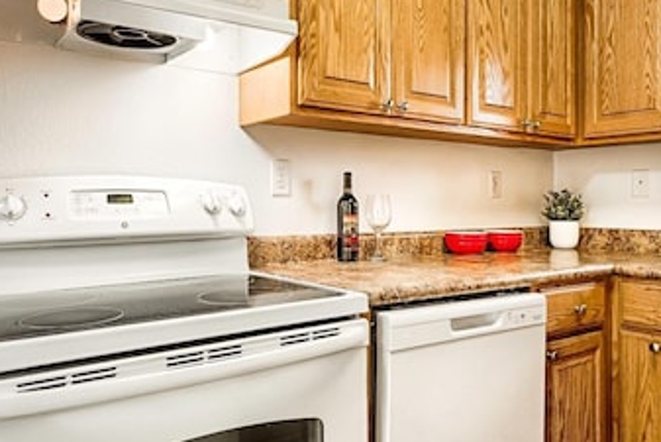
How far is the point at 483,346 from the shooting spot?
1.57 meters

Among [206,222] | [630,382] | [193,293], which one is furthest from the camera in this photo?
[630,382]

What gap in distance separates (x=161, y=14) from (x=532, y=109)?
154 centimetres

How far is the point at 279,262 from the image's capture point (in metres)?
1.95

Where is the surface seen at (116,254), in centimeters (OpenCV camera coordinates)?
(-56, 9, 155)

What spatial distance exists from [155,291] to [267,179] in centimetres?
64

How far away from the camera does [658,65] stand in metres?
2.16

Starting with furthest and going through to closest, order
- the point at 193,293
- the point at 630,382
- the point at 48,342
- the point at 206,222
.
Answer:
the point at 630,382 > the point at 206,222 > the point at 193,293 > the point at 48,342

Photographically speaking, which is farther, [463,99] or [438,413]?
[463,99]

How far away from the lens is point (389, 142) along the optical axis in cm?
225

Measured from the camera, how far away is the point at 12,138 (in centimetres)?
151

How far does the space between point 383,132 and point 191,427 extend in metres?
1.30

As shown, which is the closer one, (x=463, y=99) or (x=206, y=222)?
(x=206, y=222)

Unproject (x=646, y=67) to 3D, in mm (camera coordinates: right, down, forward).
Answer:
(1183, -574, 2200)

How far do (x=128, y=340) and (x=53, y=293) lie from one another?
476mm

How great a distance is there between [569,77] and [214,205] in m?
1.59

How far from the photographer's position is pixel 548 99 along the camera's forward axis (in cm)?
234

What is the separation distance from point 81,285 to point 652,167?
226cm

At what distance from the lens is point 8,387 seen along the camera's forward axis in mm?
916

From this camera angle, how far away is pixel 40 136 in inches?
60.8

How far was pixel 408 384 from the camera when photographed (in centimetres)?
143

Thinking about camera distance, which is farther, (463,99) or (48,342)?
(463,99)

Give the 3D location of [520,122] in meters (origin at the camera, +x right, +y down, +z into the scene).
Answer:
(0.73, -0.38, 2.25)
